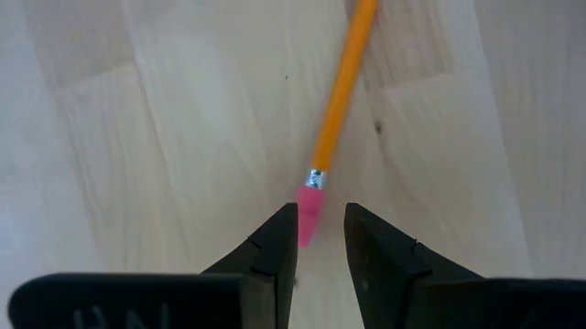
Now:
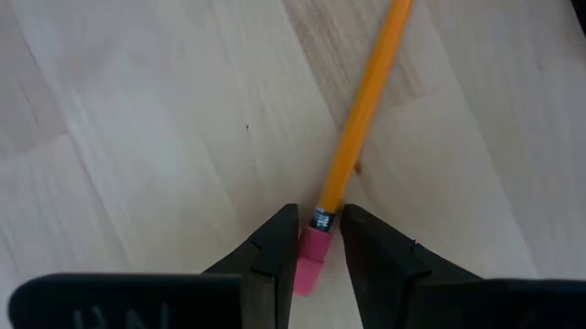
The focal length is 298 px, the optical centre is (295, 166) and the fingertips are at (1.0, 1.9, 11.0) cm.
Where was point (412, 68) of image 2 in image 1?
[444, 40]
